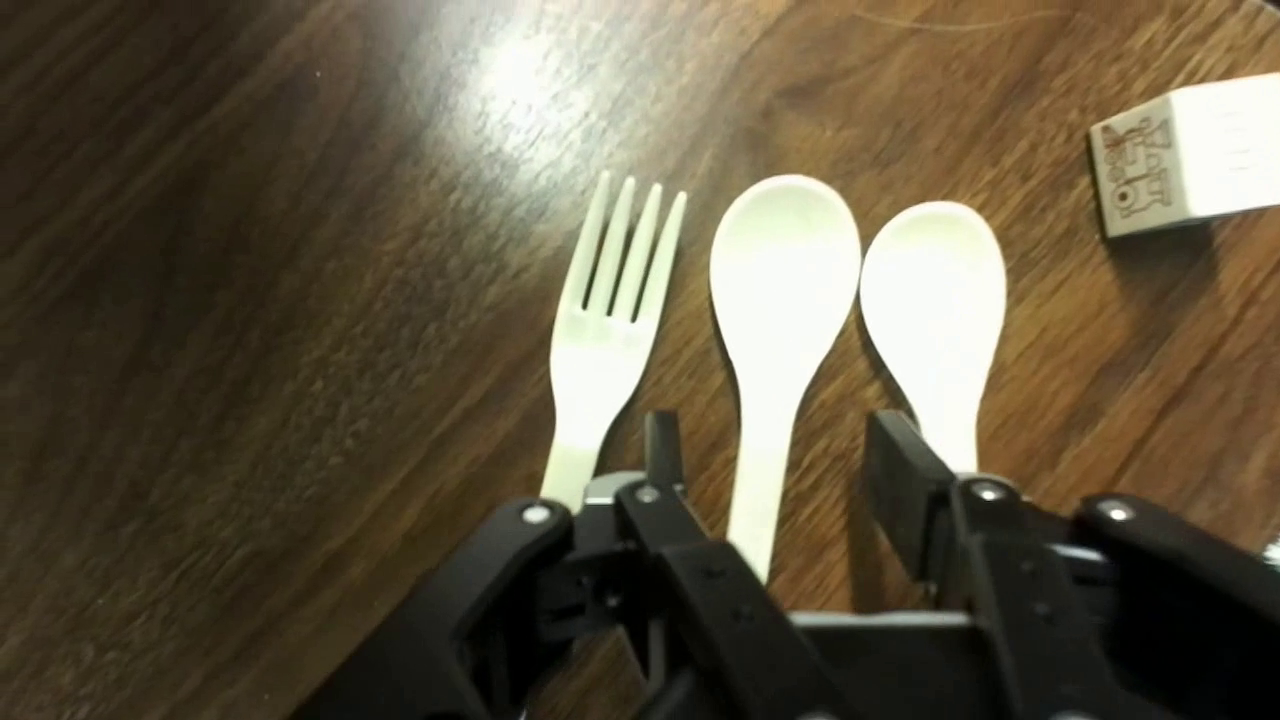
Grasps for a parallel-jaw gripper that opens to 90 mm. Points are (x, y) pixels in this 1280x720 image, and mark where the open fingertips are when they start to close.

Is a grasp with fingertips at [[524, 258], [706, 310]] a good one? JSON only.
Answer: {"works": true}

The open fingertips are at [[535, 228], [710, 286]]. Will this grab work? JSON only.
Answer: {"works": true}

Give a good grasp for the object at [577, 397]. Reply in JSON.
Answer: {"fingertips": [[554, 504], [644, 160]]}

